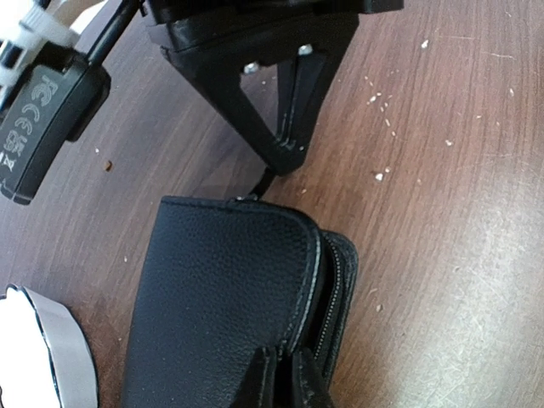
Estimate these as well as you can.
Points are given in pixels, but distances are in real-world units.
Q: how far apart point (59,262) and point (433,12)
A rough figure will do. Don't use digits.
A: Thirty-seven centimetres.
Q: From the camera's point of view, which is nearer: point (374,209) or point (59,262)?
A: Point (374,209).
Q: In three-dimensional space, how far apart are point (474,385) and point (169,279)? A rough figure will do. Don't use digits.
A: Sixteen centimetres.
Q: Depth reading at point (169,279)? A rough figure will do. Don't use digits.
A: Thirteen centimetres.
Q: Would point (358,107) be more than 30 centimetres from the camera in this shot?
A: No.
